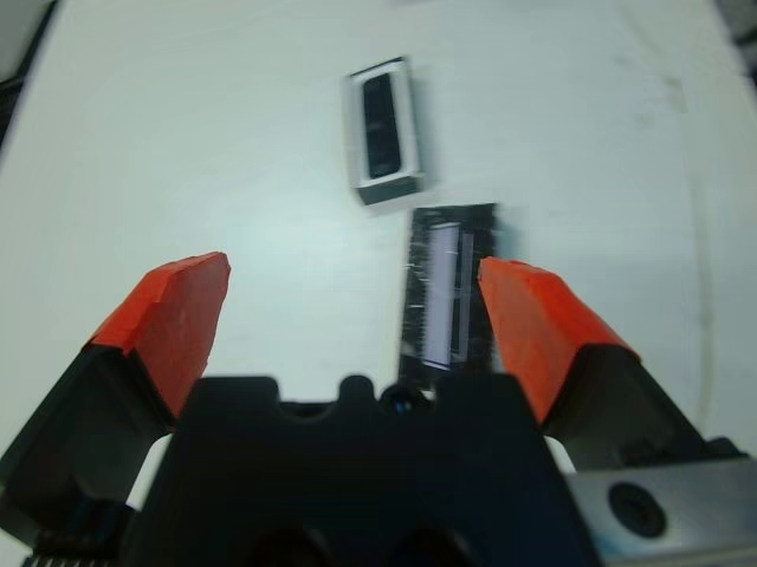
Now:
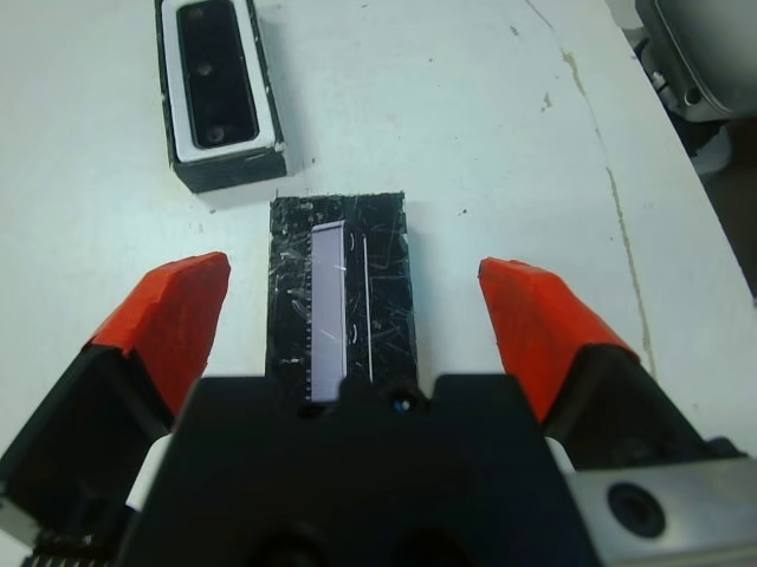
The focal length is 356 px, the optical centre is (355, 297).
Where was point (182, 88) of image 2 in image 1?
[362, 140]
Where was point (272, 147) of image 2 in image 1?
[413, 175]
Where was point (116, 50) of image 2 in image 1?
[320, 111]
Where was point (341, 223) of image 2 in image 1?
[453, 225]
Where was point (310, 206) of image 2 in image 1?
[434, 213]
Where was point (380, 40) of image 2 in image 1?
[501, 84]
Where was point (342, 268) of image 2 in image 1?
[451, 254]
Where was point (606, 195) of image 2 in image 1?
[690, 201]
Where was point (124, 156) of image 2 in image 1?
[324, 182]
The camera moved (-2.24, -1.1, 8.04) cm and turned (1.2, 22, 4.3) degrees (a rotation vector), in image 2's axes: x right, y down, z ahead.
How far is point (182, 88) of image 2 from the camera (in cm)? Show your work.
Match in image 1: (362, 140)
Lens distortion: small
With the camera's turn undone = (362, 140) rotated by (-1.2, -22, -4.3) degrees = (207, 143)
Disparity in y = 143 − 88 = 55 px
Pixels from centre = 143 − 297 = -154 px
Depth = (focal length × move down − pixels from centre × move ahead) ÷ disparity = (356 × (-1.1) − (-154) × 8.04) ÷ 55 = (-391.6 − (-1238.16)) ÷ 55 = 846.56 ÷ 55 = 15.4 cm
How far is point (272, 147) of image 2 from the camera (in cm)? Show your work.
Match in image 1: (413, 175)
Lens distortion: small
With the camera's turn undone = (413, 175) rotated by (-1.2, -22, -4.3) degrees = (265, 183)
Disparity in y = 183 − 147 = 36 px
Pixels from centre = 183 − 297 = -114 px
Depth = (focal length × move down − pixels from centre × move ahead) ÷ disparity = (356 × (-1.1) − (-114) × 8.04) ÷ 36 = (-391.6 − (-916.56)) ÷ 36 = 524.96 ÷ 36 = 14.6 cm
